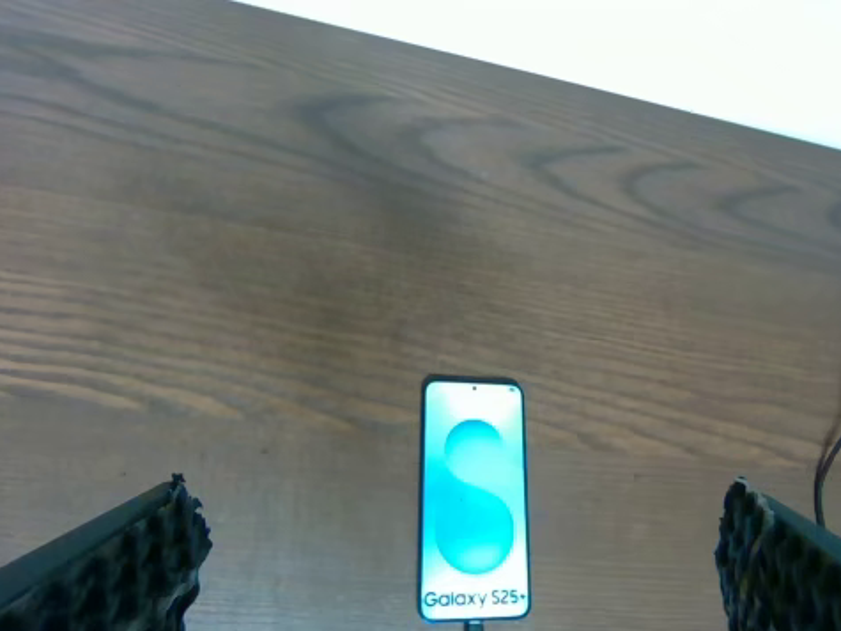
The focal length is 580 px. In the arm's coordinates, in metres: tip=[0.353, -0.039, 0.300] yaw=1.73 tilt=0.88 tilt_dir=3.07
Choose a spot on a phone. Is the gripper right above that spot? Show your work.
Phone: at (473, 539)
Where the gripper would land: (337, 545)
Error right in the picture: about 0.090 m
Error up in the picture: about 0.005 m
Picture right, in the arm's axes = (cos(yaw), sin(yaw)) = (cos(1.73), sin(1.73)) = (-0.159, 0.987)
Picture up, in the arm's axes = (-sin(yaw), cos(yaw)) = (-0.987, -0.159)
Move = error right * picture right + error up * picture up = 0.090 * (-0.159, 0.987) + 0.005 * (-0.987, -0.159) = (-0.019, 0.088) m
Goal = tip + move = (0.353, -0.039) + (-0.019, 0.088) = (0.334, 0.049) m
Distance to move = sqrt((-0.019)^2 + 0.088^2) = 0.090 m
Lined up (within 0.02 m)? 0.090 >= 0.02, so no
